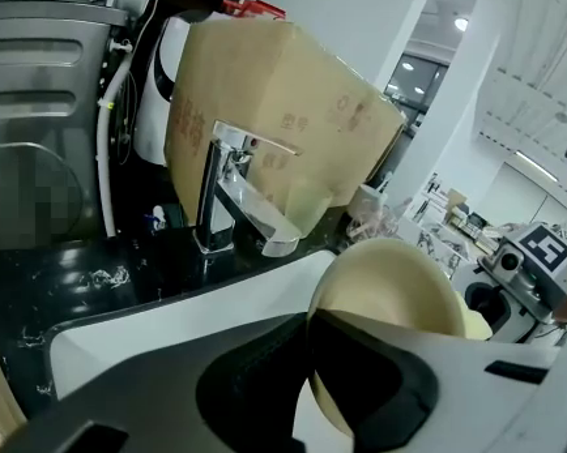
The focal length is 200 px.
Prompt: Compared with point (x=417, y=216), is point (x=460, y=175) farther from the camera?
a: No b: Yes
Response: b

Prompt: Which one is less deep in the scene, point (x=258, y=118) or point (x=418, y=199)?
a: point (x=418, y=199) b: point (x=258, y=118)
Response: b

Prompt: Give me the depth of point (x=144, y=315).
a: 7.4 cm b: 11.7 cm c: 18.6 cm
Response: c

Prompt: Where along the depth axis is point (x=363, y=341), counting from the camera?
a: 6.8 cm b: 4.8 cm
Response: a

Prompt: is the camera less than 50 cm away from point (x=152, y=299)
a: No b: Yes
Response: b

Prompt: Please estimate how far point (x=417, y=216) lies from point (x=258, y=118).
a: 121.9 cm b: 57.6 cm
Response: a

